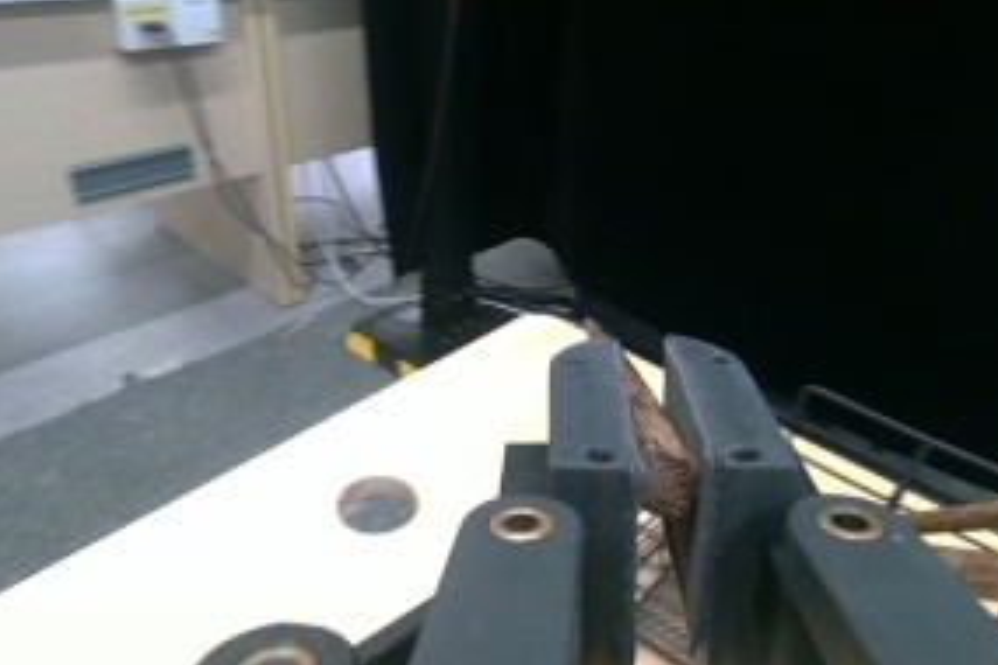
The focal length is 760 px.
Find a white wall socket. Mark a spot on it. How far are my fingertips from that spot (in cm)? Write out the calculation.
Where the fingertips would meet: at (626, 410), depth ≈ 11.4 cm
White wall socket: at (169, 15), depth ≈ 125.2 cm
Ahead = object depth - fingertip depth = 125.2 - 11.4 = 113.8 cm
Right of the fingertips ≈ -66.1 cm
Down from the fingertips ≈ -58.0 cm
Distance = √(ahead² + right² + down²) = √(113.8² + (-66.1)² + (-58.0)²) = 143.8 cm
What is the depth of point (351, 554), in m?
0.422
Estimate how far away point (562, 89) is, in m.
1.475
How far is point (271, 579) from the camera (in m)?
0.404
